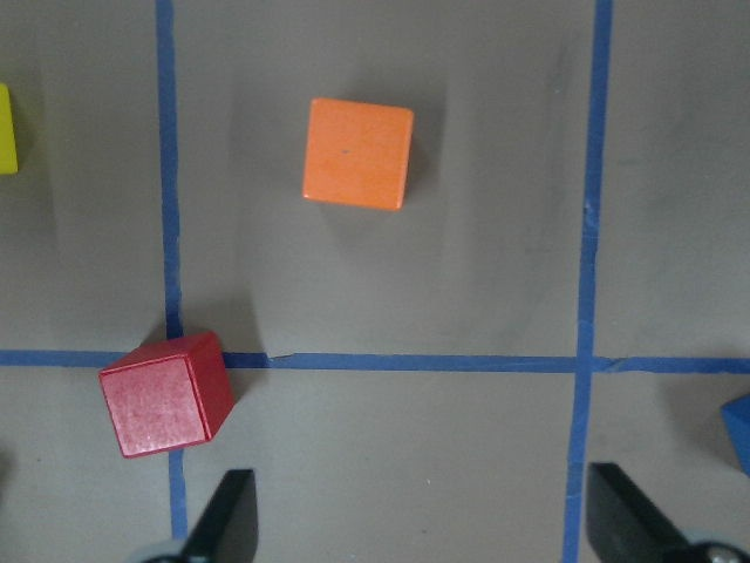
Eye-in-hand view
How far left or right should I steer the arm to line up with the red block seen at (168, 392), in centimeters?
11.9 centimeters to the left
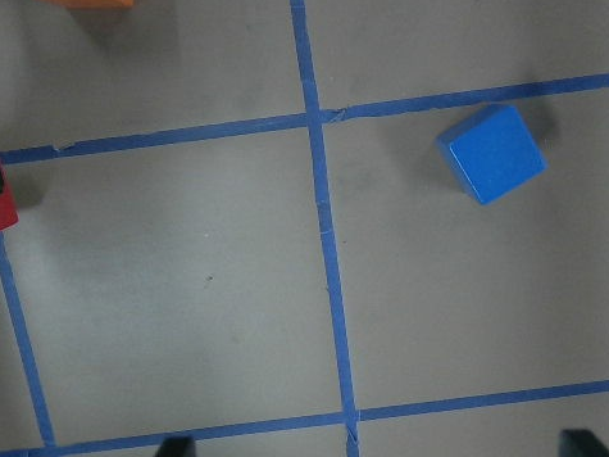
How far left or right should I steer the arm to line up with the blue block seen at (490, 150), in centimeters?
9.2 centimeters to the right
